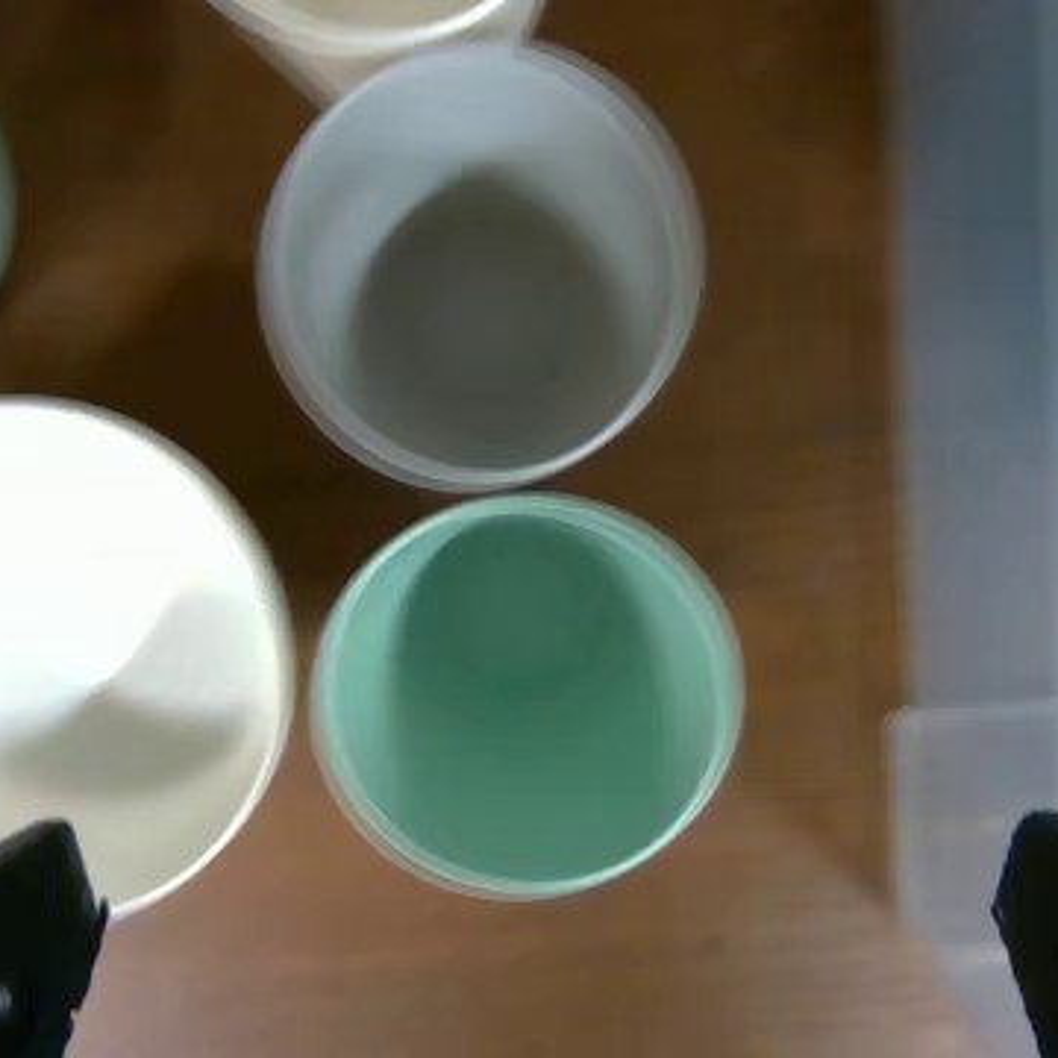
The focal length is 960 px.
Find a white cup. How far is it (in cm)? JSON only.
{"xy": [16, 642], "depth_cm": 25.3}
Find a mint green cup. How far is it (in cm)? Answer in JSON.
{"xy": [527, 665], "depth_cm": 25.9}
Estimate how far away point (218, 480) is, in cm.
25.5
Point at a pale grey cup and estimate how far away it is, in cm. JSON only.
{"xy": [480, 233], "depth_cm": 24.8}
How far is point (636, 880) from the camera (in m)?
0.271
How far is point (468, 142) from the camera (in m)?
0.205
